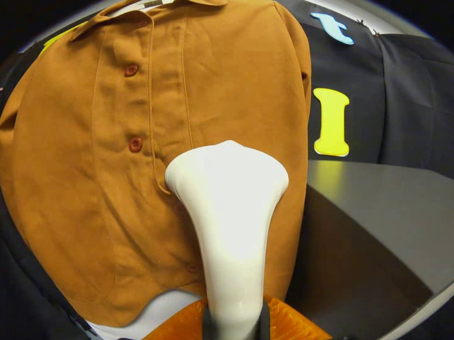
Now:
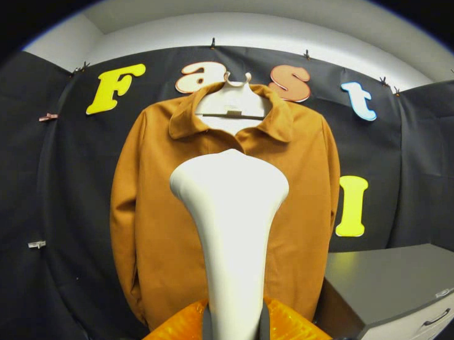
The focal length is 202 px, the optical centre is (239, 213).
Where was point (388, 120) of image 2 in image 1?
[367, 49]
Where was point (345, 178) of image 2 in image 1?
[320, 90]
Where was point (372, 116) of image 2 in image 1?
[349, 41]
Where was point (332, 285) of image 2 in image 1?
[320, 201]
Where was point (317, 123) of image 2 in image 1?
[266, 2]
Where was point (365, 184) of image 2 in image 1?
[345, 99]
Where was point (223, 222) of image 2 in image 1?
moved
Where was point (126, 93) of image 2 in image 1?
out of view
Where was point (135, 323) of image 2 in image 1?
hidden
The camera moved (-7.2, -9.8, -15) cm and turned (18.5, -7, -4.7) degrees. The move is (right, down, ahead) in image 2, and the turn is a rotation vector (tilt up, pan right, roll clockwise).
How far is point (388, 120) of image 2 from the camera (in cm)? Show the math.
Same point in image 1: (367, 49)
Lens distortion: too large to triangulate
Estimated depth ~ 75.9 cm
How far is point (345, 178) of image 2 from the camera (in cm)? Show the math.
Same point in image 1: (320, 90)
Lens distortion: too large to triangulate
Estimated depth ~ 79.2 cm
